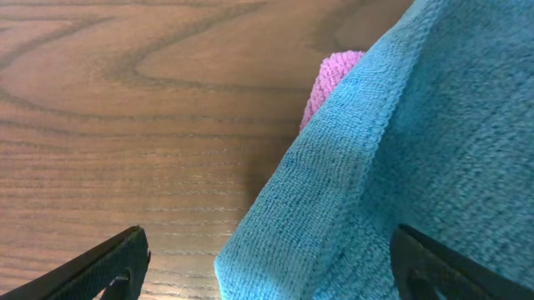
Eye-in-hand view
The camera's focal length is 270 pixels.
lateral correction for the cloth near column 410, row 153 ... 0.064 meters right
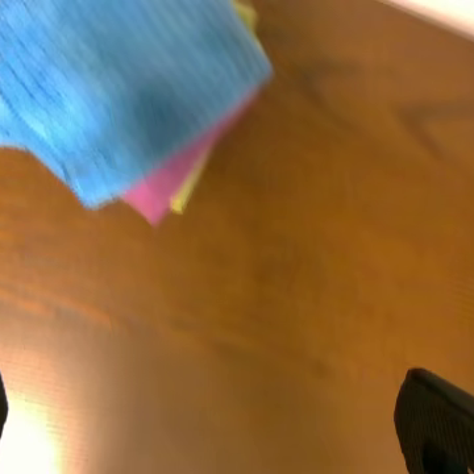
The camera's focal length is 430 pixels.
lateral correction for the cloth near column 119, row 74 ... 0.045 meters left
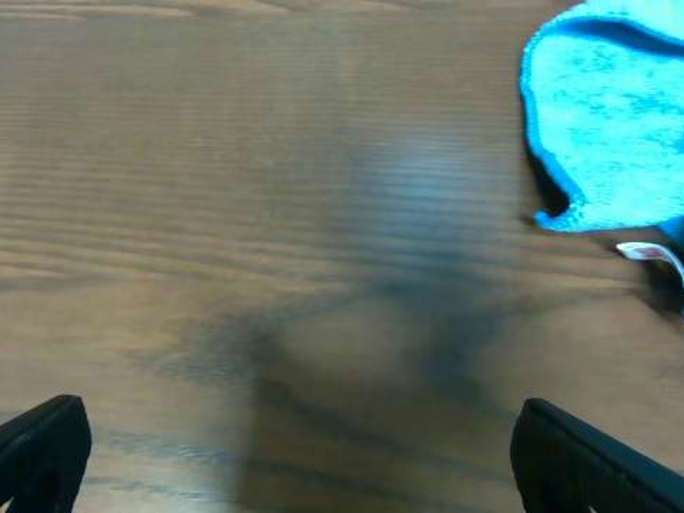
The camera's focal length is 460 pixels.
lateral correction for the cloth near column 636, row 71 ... 0.179 meters right
